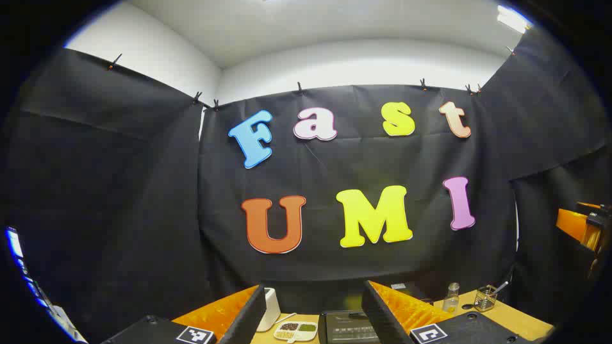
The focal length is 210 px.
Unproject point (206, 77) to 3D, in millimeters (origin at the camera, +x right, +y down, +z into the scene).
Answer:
(-1054, -1179, 1791)

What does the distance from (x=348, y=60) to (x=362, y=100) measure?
0.99 metres

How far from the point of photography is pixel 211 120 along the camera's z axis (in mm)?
1137

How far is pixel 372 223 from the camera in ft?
2.84

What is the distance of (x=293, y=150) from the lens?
3.453 ft

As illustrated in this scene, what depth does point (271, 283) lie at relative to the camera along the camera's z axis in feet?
2.66

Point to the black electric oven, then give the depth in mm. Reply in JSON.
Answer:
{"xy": [349, 328], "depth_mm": 441}

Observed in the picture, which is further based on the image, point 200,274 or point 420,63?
point 420,63

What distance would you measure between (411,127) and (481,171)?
510mm

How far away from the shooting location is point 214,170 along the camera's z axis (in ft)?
3.31

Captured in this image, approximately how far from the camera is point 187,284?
0.68m

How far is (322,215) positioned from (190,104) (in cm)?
105.2

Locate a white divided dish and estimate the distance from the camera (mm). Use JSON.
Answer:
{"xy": [295, 330], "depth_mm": 540}

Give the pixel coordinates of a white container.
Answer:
(270, 308)

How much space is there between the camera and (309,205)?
3.077ft

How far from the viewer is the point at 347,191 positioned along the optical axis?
0.93 metres

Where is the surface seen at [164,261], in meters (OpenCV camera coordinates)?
(-0.611, 0.397, 0.634)

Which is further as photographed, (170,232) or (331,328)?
(170,232)

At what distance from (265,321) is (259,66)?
240.1cm
